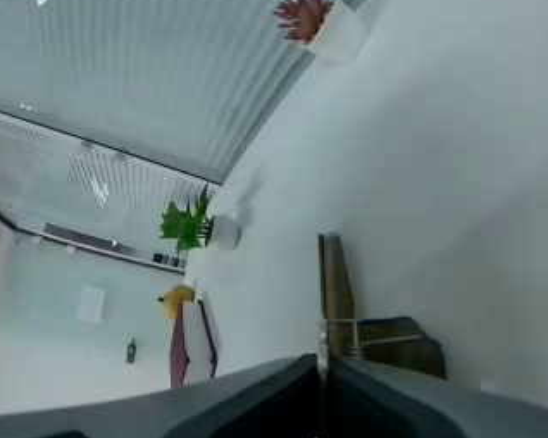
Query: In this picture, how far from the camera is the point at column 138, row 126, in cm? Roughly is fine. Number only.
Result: 59
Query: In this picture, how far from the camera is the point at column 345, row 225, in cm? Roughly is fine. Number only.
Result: 19
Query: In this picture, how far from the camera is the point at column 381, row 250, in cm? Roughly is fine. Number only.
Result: 15
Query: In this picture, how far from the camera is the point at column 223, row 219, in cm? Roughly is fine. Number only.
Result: 44
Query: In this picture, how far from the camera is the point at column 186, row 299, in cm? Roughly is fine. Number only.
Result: 70
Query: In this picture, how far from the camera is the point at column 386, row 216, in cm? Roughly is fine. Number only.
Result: 16
